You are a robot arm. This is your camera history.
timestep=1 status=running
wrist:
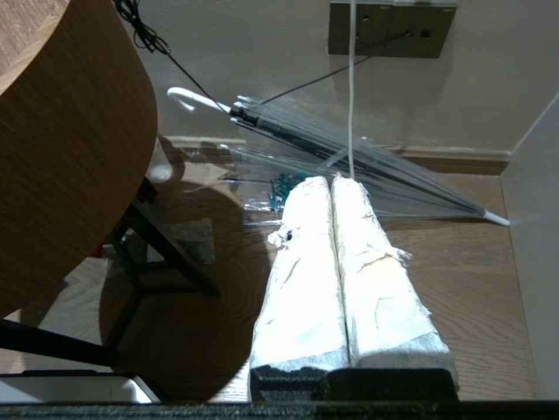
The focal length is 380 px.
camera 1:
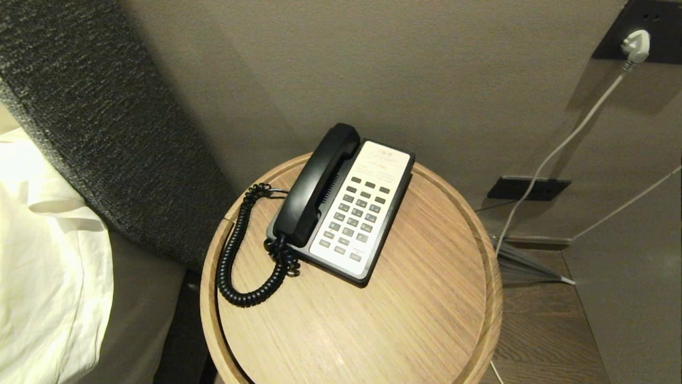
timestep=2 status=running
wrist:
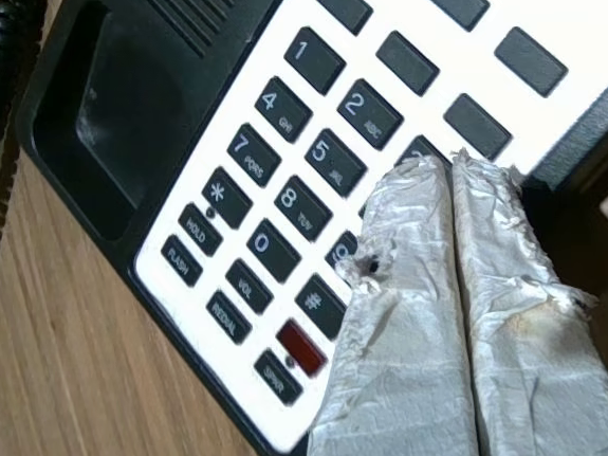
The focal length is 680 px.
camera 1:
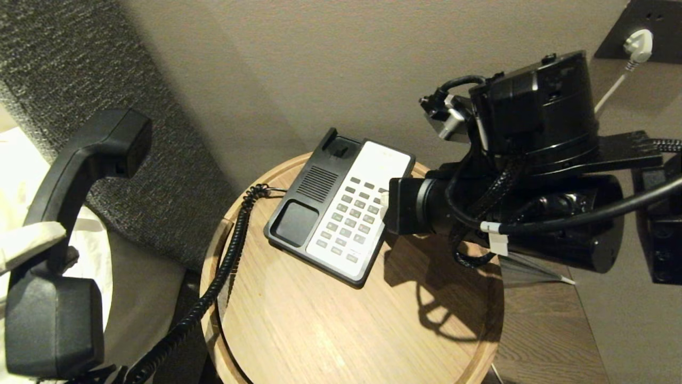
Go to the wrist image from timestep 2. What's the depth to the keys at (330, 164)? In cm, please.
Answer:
About 17.7 cm
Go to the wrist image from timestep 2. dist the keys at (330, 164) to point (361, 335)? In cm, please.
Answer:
About 9.4 cm
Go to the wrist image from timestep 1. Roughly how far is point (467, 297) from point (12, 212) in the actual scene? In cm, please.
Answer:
About 73.3 cm
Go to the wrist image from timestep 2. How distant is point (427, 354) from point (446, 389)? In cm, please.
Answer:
About 0.6 cm
